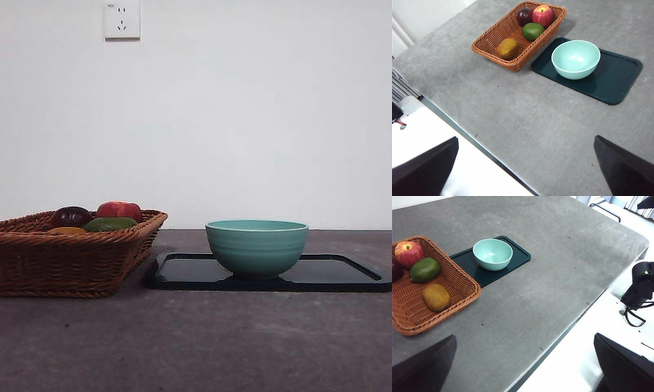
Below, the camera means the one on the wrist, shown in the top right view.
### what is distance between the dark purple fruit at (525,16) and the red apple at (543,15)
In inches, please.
about 2.6 inches

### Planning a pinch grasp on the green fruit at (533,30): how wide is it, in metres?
about 0.062 metres

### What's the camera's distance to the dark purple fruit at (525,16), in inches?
about 24.0 inches

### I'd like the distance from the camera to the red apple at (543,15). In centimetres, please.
about 57.9 centimetres

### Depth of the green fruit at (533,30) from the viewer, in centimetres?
about 56.8 centimetres

